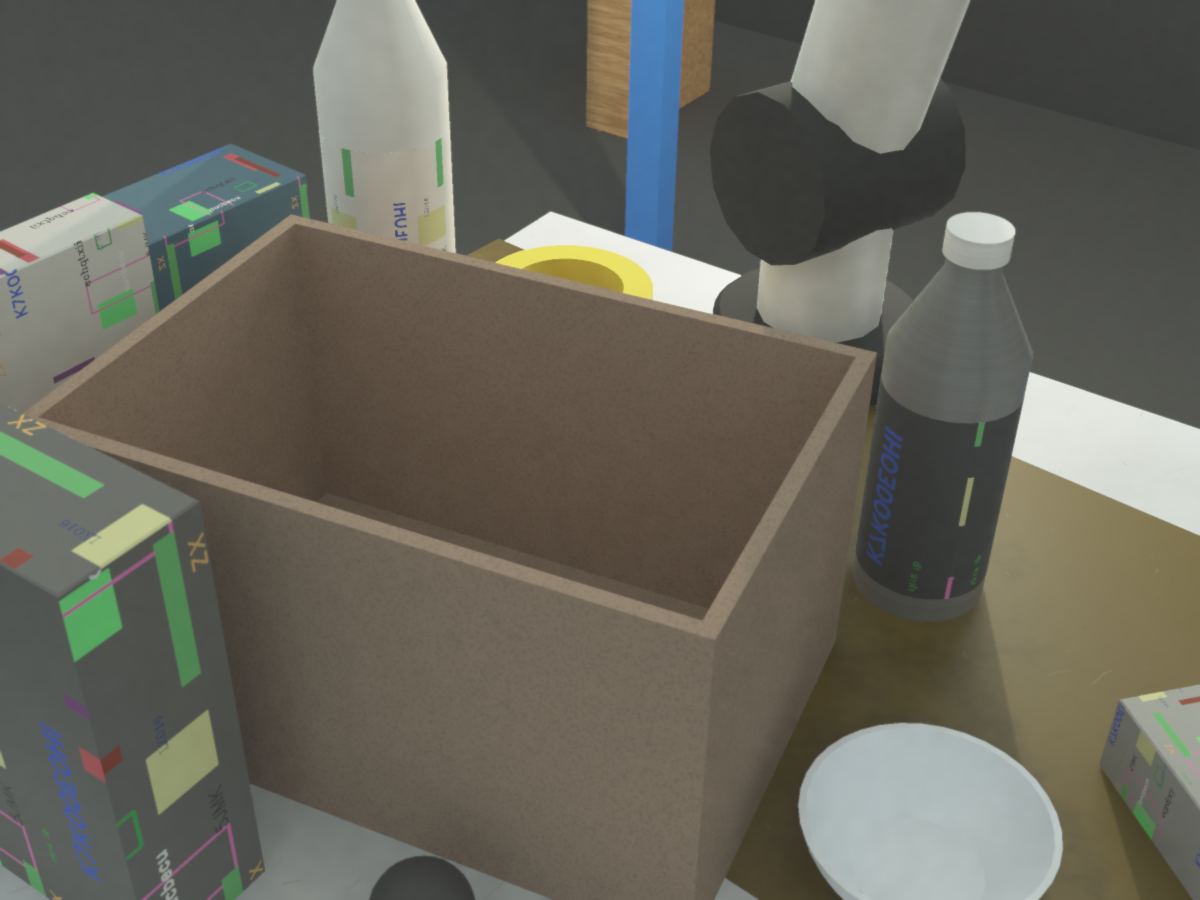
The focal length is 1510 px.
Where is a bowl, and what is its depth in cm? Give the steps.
Position in the image: (927, 818)
Edges: (799, 811), (1055, 811)
Span in pixels = 1055 − 799 = 256 px
True span ≈ 10.5 cm
Depth = focal length × true span ÷ span in pixels = 1510 × 10.5 ÷ 256 = 61.9 cm
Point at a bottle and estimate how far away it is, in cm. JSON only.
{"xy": [944, 431], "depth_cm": 70.1}
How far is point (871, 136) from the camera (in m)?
0.832
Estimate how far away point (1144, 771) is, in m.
0.654
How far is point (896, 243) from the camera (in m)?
2.643
